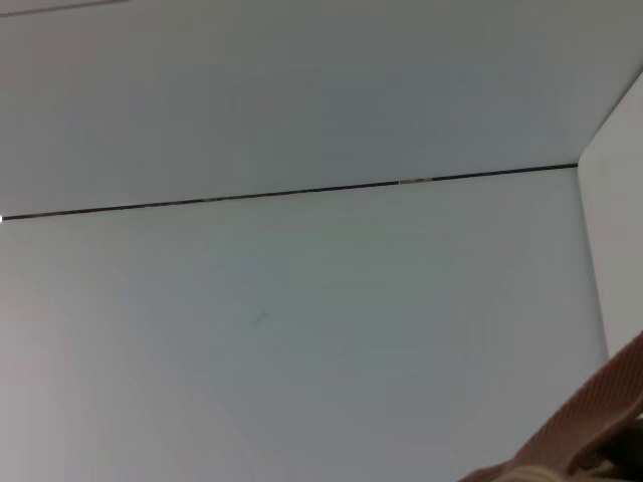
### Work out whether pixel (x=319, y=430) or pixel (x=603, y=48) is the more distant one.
pixel (x=319, y=430)

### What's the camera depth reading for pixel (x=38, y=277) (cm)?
about 83.6 cm

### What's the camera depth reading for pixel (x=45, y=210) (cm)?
about 83.7 cm

